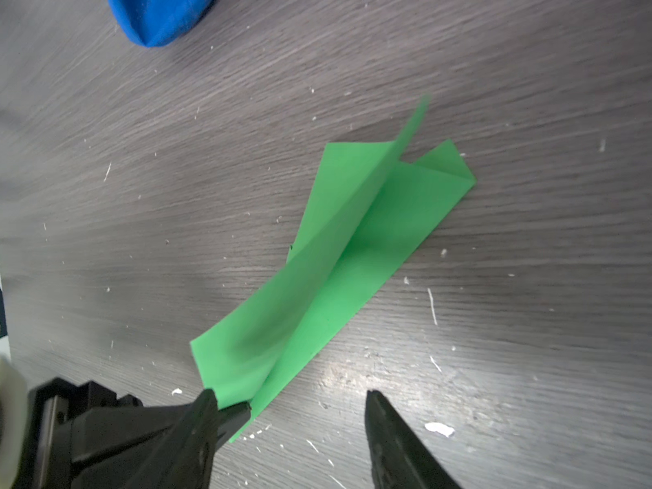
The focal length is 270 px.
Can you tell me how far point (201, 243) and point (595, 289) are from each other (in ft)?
0.707

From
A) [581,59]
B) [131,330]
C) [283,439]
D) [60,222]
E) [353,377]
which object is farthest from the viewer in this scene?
[60,222]

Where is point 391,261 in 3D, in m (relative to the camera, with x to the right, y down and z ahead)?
(0.032, 0.008, 0.144)

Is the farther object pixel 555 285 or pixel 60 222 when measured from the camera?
pixel 60 222

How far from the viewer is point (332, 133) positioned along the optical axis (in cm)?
15.3

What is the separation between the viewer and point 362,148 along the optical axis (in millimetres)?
147

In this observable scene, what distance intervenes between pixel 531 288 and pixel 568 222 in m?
0.027

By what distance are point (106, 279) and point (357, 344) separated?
0.918 ft

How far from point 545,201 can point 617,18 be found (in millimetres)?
60

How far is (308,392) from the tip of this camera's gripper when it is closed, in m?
0.086

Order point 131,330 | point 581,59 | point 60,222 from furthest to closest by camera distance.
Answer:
point 60,222
point 131,330
point 581,59

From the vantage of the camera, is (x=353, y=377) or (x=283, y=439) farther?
(x=283, y=439)

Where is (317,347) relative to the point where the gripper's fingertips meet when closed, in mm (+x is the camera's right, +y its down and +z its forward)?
(7, 7, 73)

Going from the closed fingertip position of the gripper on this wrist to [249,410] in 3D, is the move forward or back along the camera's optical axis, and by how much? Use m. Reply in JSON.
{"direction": "forward", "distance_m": 0.056}

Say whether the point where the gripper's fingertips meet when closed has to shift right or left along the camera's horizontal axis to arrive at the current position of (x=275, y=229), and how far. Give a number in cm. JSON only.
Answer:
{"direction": "left", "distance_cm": 2.1}

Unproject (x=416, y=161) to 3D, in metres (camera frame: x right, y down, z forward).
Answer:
(0.042, -0.037, 0.137)

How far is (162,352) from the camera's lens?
0.233 metres

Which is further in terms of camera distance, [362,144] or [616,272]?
[362,144]

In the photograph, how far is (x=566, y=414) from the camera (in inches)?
4.79

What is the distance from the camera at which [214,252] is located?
0.197 metres

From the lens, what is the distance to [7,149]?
1.222ft

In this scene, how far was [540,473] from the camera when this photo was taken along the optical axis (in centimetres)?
12.6

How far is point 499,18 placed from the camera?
12.2cm

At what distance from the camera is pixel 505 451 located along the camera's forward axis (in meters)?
0.131

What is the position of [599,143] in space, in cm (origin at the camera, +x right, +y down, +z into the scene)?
(9.8, -3.4, 11.3)

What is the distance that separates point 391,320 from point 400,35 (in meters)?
0.131

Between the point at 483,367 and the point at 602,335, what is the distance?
0.042m
